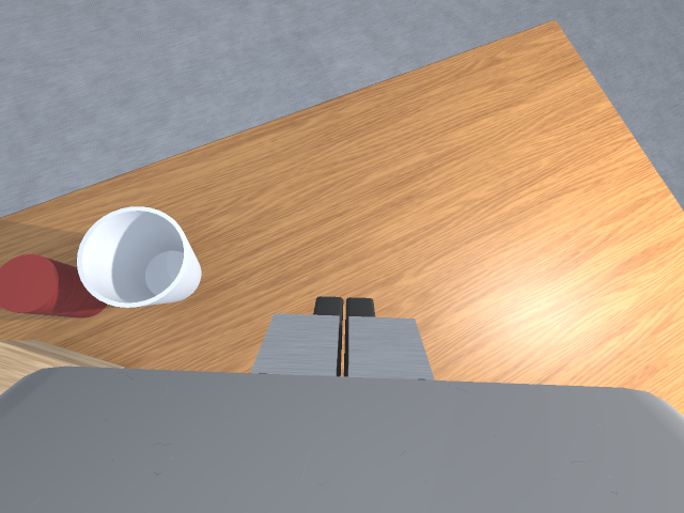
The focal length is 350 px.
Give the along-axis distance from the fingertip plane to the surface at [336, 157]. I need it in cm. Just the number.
25.4

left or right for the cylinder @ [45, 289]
left

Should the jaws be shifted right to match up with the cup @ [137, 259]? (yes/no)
no

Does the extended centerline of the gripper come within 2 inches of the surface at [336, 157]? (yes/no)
yes

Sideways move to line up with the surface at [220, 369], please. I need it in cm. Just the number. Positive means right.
-10.8

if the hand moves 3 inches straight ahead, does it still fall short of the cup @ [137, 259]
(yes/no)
yes

